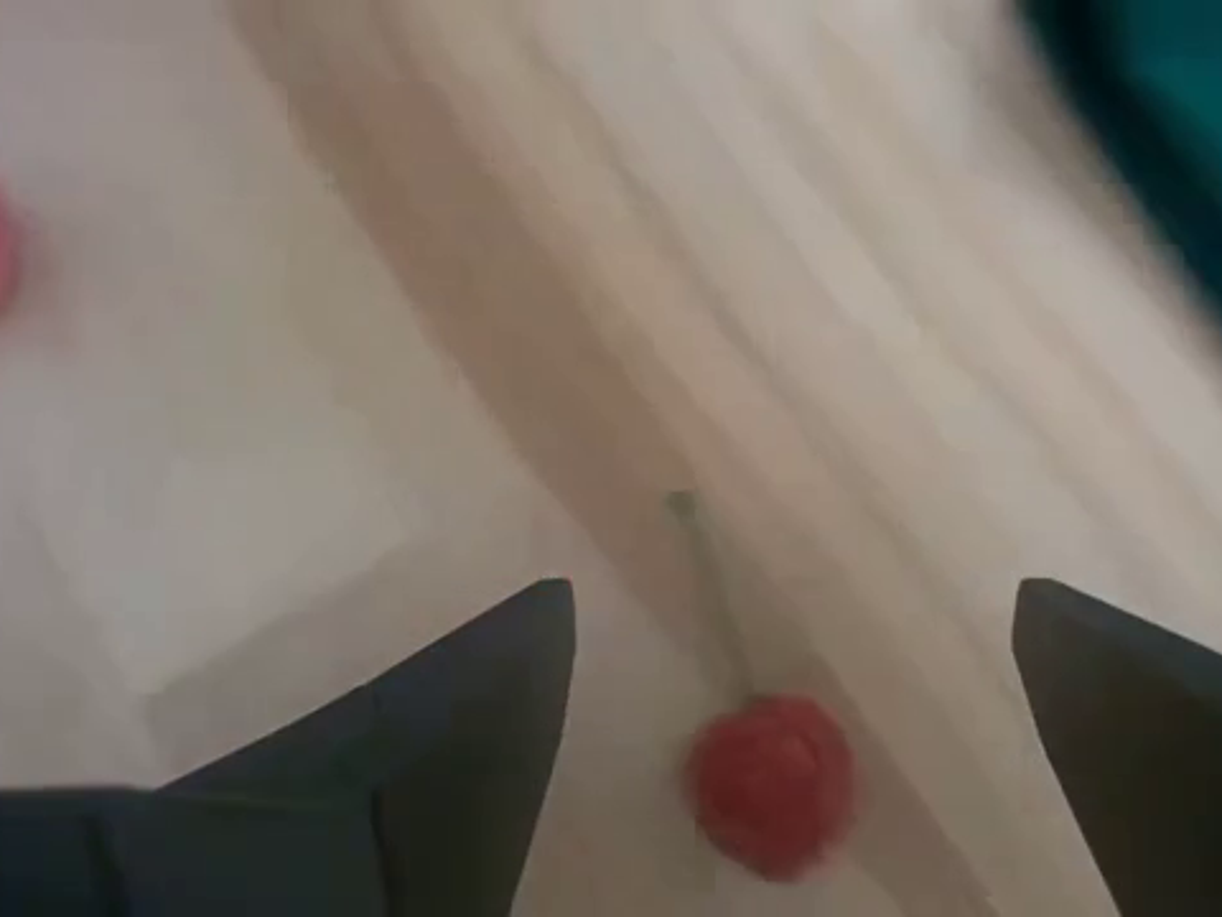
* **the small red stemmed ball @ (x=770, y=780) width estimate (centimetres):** 2.8
